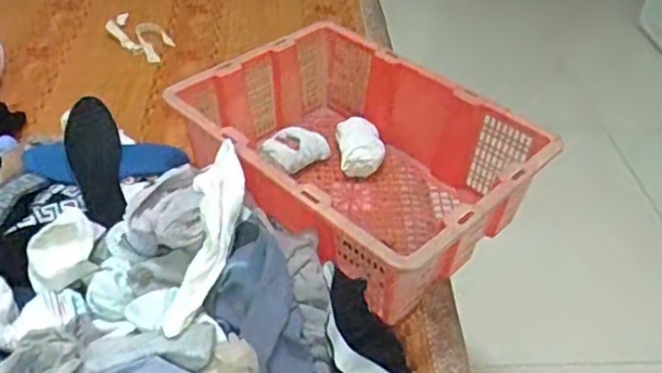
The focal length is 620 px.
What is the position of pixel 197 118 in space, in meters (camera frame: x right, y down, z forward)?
(-0.181, -0.093, 0.846)

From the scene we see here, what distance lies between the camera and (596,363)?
109.9 cm

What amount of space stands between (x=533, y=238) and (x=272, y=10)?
0.71 m

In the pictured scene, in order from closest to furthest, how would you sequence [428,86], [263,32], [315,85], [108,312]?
[108,312] → [428,86] → [315,85] → [263,32]

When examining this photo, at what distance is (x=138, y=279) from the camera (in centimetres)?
74.6

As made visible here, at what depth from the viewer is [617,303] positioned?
3.347ft

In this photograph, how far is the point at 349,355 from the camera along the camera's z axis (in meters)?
0.62

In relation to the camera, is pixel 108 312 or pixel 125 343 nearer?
pixel 125 343

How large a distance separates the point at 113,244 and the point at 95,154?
0.18 meters

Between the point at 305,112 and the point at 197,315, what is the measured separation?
53.5 cm

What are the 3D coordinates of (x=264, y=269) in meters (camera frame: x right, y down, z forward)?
(-0.071, 0.088, 0.661)

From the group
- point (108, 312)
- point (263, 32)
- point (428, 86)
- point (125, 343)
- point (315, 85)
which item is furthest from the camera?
point (263, 32)

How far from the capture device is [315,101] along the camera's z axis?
109.3 centimetres

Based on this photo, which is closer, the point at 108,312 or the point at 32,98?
the point at 108,312

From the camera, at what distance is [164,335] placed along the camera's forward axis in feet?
2.12

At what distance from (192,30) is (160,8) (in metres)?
0.10

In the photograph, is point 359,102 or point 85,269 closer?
point 85,269

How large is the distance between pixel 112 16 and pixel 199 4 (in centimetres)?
18.2

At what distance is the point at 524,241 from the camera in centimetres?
108.2

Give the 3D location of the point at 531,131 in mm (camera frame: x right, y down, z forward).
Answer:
(269, -74, 830)

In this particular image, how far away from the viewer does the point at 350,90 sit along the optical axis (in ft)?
3.42

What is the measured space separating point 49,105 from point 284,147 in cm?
44.5

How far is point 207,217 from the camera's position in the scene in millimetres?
678
